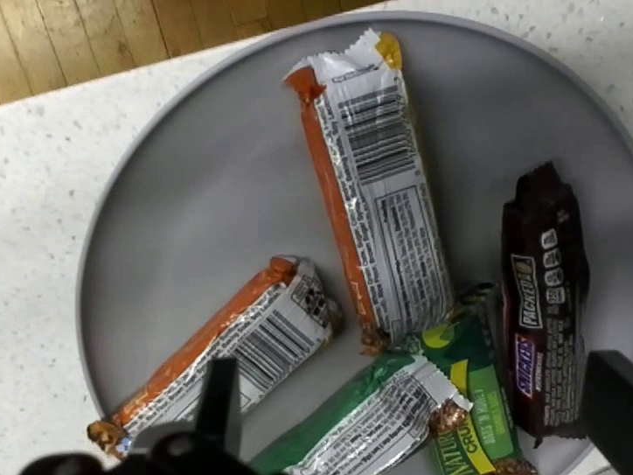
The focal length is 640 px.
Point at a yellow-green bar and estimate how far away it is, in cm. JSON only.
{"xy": [495, 420], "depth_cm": 29.3}
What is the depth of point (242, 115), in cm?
25.5
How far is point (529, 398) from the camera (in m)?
0.295
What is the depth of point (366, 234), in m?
0.266
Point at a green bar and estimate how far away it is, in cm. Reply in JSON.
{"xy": [358, 429], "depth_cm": 28.2}
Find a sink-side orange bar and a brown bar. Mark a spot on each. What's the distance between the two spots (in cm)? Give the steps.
Sink-side orange bar: at (250, 346), depth ≈ 28.0 cm
Brown bar: at (543, 307), depth ≈ 27.2 cm
Gap across the image ≈ 12.6 cm
Depth gap = 28.0 - 27.2 = 0.8 cm
Straight-line distance = sqrt(gap across the image^2 + depth gap^2) = sqrt(12.6^2 + 0.8^2) = 12.6 cm
